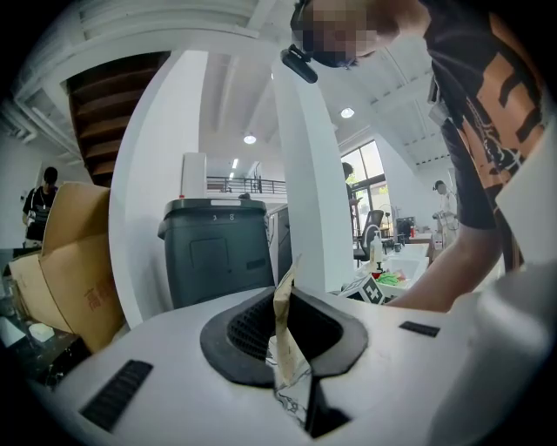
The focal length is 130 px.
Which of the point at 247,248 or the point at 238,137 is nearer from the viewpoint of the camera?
the point at 247,248

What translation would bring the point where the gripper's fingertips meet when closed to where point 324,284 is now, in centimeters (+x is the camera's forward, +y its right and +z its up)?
(38.2, 17.5, -19.8)

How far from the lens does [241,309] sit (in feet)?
0.20

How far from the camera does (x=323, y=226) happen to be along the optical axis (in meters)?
0.49

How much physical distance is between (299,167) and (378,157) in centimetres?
526.5

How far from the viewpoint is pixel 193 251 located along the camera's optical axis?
49.0 centimetres

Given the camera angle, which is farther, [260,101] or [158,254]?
[260,101]

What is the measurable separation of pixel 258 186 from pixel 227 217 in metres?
4.54

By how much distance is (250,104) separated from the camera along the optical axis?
309.8 centimetres

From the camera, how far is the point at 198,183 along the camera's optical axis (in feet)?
4.25

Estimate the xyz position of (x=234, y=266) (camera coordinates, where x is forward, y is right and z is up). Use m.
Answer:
(0.579, -0.208, -0.203)

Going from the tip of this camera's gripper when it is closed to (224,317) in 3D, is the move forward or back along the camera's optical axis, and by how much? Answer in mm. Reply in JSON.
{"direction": "back", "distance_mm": 56}

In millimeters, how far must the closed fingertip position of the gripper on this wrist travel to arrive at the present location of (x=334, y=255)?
466

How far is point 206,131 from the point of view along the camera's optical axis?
12.124ft

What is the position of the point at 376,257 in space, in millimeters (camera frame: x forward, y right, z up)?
(830, 722, -258)

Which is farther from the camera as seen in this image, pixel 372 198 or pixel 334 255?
pixel 372 198

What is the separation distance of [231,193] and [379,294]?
16.272 ft

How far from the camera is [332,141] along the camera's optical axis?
56.5cm

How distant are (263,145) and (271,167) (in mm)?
949

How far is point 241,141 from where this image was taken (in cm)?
433.4

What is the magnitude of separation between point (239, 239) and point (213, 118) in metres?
4.81

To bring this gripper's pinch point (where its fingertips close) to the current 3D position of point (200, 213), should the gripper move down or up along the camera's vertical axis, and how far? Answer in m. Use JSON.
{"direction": "up", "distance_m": 0.092}

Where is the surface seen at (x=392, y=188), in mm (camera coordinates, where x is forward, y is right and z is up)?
(3628, 3884, 1180)

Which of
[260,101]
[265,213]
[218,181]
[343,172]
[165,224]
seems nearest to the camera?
[165,224]

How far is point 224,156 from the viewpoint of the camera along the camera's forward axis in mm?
4594

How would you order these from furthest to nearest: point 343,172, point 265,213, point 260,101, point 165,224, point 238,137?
1. point 238,137
2. point 260,101
3. point 265,213
4. point 343,172
5. point 165,224

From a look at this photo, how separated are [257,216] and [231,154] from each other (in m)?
5.03
